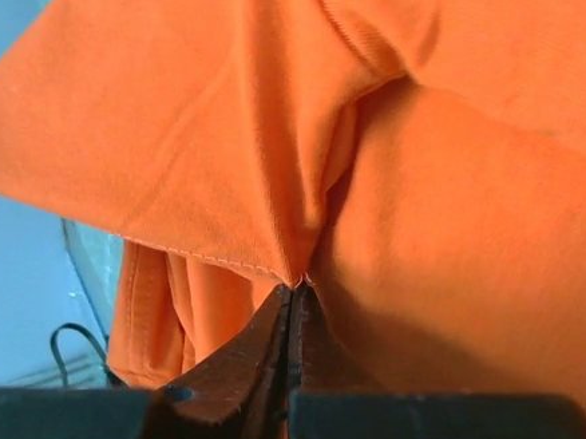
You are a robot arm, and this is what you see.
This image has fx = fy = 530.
### What is the Euclidean distance between the point at (x=175, y=180) and the point at (x=450, y=102)?
(a) 14 in
(b) 7 in
(c) 3 in
(c)

### Which of the two, the point at (x=44, y=257) or the point at (x=175, y=180), is further from the camera?
(a) the point at (x=44, y=257)
(b) the point at (x=175, y=180)
(a)

### What is the true 3D distance from the point at (x=236, y=34) to the point at (x=44, y=257)?
(a) 24 in
(b) 45 in
(a)

